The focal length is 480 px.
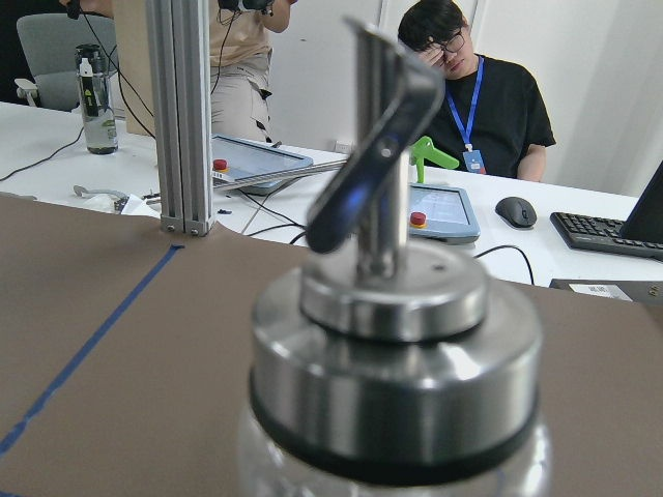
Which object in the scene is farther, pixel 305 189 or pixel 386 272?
pixel 305 189

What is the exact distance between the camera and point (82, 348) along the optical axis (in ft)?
1.493

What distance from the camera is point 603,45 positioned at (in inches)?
84.44

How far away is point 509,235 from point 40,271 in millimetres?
818

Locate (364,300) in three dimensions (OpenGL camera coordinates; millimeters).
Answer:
(11, -19, -165)

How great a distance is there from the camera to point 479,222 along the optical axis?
101.6 cm

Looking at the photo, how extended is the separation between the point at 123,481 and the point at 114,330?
6.80 inches

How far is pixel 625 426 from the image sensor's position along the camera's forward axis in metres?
0.441

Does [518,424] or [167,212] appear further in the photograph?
[167,212]

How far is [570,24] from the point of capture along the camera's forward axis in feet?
6.978

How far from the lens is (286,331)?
0.584 feet

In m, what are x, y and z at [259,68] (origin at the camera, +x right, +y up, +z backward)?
(-0.249, 0.606, -1.628)

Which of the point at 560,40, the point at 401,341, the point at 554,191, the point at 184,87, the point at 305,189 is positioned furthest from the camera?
the point at 560,40

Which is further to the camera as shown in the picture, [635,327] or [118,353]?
[635,327]

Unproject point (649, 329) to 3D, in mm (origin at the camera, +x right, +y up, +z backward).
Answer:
(380, -100, -574)

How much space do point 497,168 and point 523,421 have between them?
1.478m

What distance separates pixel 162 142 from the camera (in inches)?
23.00

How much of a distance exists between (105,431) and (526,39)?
7.734 feet

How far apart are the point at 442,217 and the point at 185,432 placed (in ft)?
2.263

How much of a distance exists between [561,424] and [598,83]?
2256 mm

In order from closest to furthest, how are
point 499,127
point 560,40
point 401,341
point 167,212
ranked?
point 401,341 < point 167,212 < point 499,127 < point 560,40

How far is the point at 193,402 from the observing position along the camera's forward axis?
1.362 feet

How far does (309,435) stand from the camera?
0.170 meters
